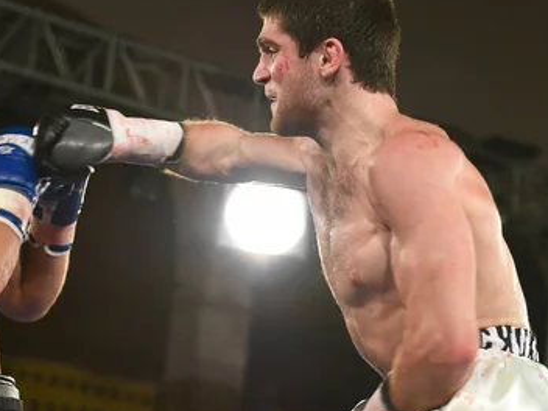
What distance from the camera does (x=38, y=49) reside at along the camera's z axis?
5539 millimetres

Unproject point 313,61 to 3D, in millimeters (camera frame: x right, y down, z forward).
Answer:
(58, -212, 1632)

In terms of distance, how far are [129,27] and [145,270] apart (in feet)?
5.28

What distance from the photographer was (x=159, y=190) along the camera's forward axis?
21.5ft

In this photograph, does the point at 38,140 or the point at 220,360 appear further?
the point at 220,360

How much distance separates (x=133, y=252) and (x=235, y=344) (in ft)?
2.80

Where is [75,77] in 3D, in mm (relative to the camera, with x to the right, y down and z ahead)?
(-928, -600, 5170)

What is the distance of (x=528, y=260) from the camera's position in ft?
21.5

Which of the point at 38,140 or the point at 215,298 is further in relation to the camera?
the point at 215,298

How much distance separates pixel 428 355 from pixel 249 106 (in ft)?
14.5

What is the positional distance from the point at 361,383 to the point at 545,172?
208 cm

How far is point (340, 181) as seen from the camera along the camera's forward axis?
64.6 inches

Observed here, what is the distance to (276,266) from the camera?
6.80m

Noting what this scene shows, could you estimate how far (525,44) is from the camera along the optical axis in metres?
6.51

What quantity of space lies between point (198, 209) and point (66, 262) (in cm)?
433

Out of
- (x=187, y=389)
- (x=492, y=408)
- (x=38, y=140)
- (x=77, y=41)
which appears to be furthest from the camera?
(x=187, y=389)

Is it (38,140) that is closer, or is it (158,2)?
(38,140)

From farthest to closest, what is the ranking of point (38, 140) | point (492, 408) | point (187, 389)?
1. point (187, 389)
2. point (38, 140)
3. point (492, 408)

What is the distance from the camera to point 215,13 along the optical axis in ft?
20.2

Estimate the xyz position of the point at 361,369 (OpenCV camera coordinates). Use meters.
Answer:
(0.58, 1.08, 7.31)

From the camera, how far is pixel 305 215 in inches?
230

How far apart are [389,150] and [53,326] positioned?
217 inches

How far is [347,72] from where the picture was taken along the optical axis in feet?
5.37
